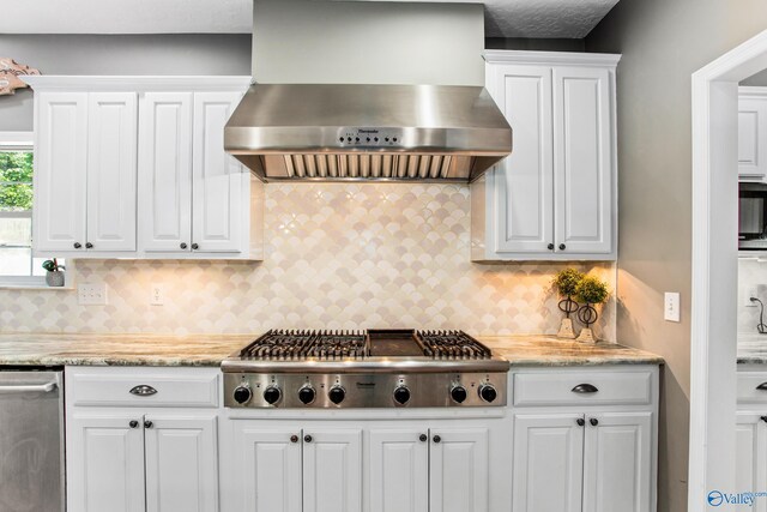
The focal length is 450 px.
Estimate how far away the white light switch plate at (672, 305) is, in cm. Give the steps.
Opposite edges: (672, 292), (672, 322)
True size ≈ 13.0 cm
Size in pixels = 322 − 292 = 30 px
Distance from the camera = focal length × true size / size in pixels = 450 × 13.0 / 30 = 195.0 cm
